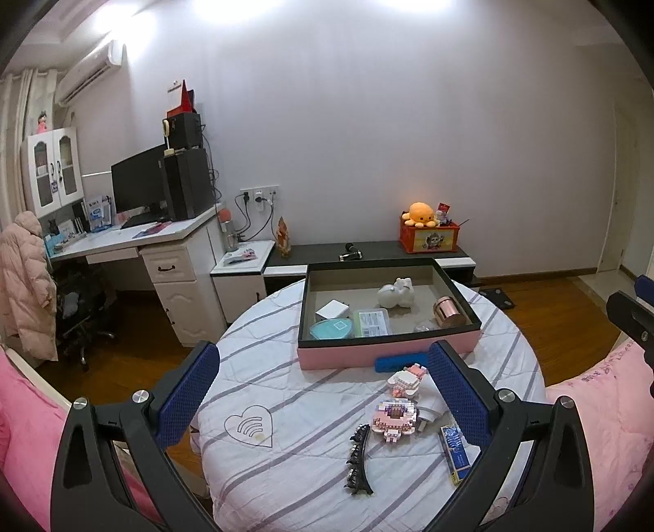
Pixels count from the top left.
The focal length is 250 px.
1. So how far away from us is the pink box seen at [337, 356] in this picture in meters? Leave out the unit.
0.34
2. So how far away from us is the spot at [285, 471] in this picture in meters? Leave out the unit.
0.21
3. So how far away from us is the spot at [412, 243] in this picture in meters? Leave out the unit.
1.35
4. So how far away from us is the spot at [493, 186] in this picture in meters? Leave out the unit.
1.36
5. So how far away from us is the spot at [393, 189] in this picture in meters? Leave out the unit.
1.42
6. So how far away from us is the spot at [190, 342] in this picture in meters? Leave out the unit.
1.32
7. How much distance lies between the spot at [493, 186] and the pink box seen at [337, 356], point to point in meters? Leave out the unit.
1.69
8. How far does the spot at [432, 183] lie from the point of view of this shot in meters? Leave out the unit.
1.39
